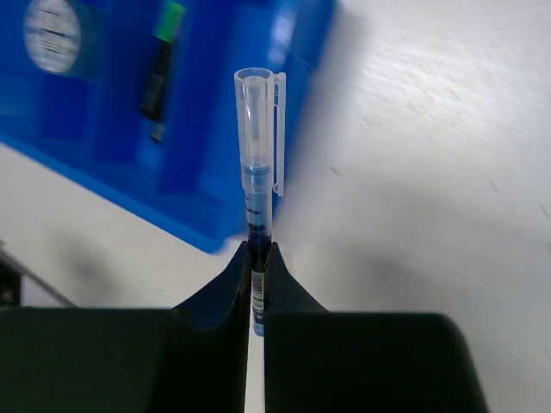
I want to know how far the point at (23, 77) is from the camera. 0.378 meters
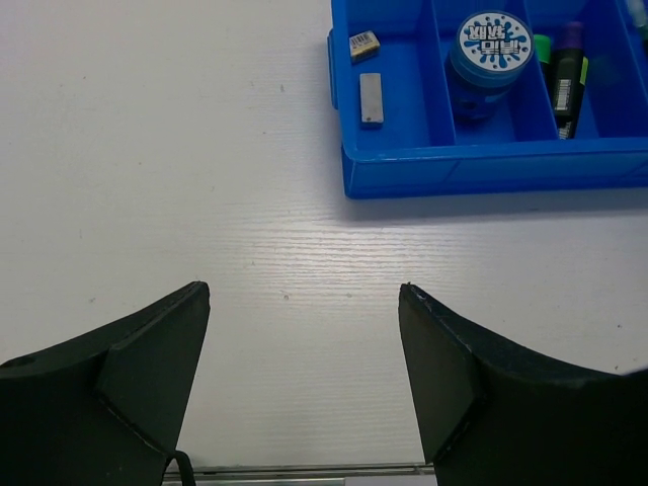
I want to know how far the point at (50, 177) is from the camera. 0.378 meters
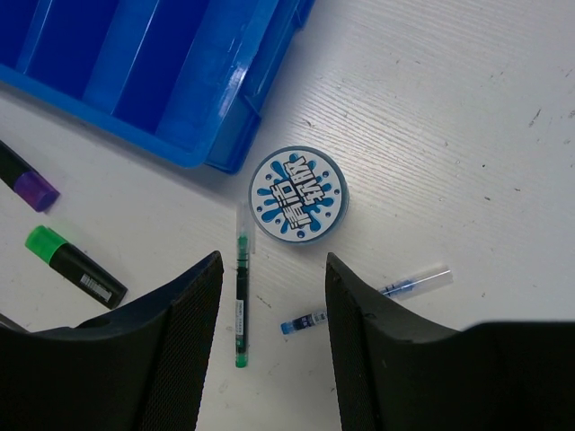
I want to know how far the point at (418, 214) is from the camera. 0.277 meters
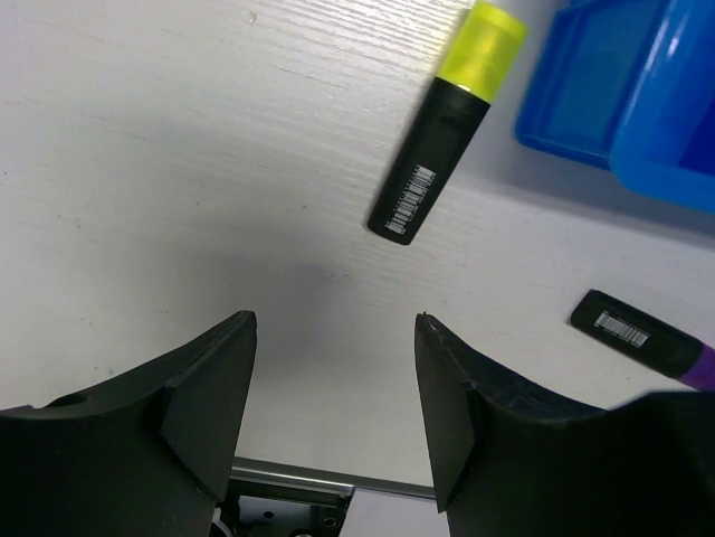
I want to know how far the point at (39, 151) is from the camera. 0.196 meters
